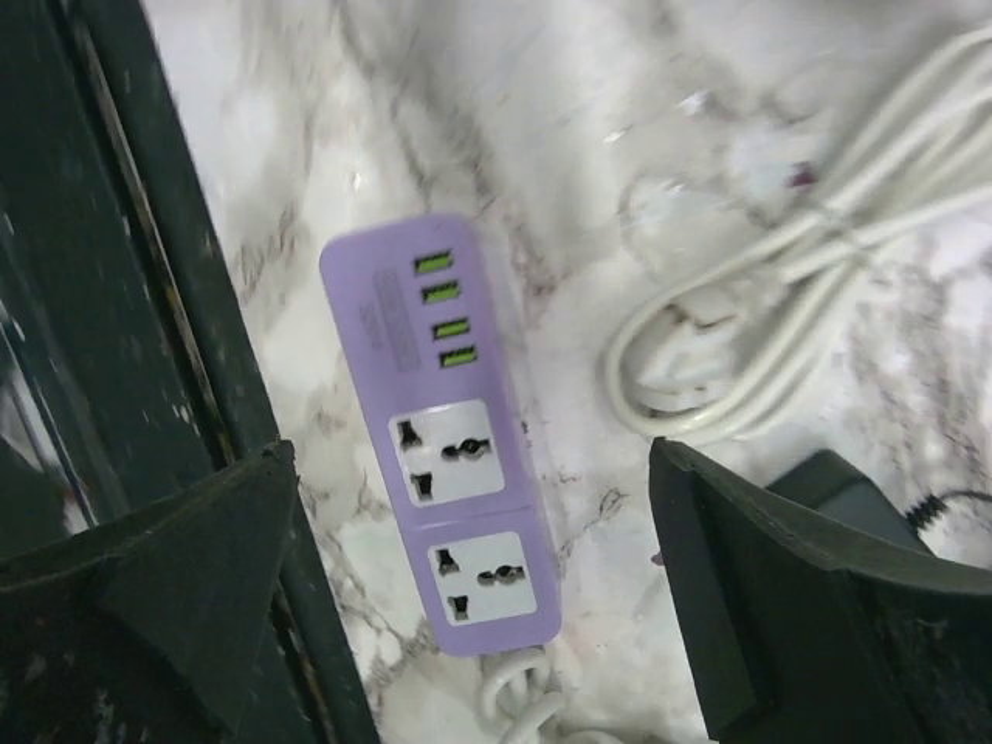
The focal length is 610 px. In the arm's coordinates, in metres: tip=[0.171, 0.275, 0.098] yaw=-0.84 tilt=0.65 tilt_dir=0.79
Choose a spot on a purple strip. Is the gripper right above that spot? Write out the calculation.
Purple strip: at (451, 467)
Spot straight below the gripper: (491, 399)
Error right in the picture ≈ -0.014 m
Error up in the picture ≈ -0.024 m
Picture right, in the arm's axes = (cos(yaw), sin(yaw)) = (cos(-0.84), sin(-0.84)) = (0.667, -0.745)
Picture up, in the arm's axes = (-sin(yaw), cos(yaw)) = (0.745, 0.667)
Move = error right × picture right + error up × picture up = -0.014 × (0.667, -0.745) + (-0.024) × (0.745, 0.667) = (-0.027, -0.006) m
Goal = tip + move = (0.171, 0.275) + (-0.027, -0.006) = (0.144, 0.269) m
Distance to move = √((-0.027)² + (-0.006)²) = 0.028 m
Lined up (within 0.02 m)? 0.028 ≥ 0.02, so no
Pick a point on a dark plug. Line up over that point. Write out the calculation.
Dark plug: at (845, 489)
Spot straight below the gripper: (491, 399)
Error right in the picture ≈ 0.119 m
Error up in the picture ≈ -0.031 m
Picture right, in the arm's axes = (cos(yaw), sin(yaw)) = (cos(-0.84), sin(-0.84)) = (0.667, -0.745)
Picture up, in the arm's axes = (-sin(yaw), cos(yaw)) = (0.745, 0.667)
Move = error right × picture right + error up × picture up = 0.119 × (0.667, -0.745) + (-0.031) × (0.745, 0.667) = (0.056, -0.109) m
Goal = tip + move = (0.171, 0.275) + (0.056, -0.109) = (0.227, 0.166) m
Distance to move = √(0.056² + (-0.109)²) = 0.123 m
Lined up to begin with (within 0.02 m)? 0.123 ≥ 0.02, so no
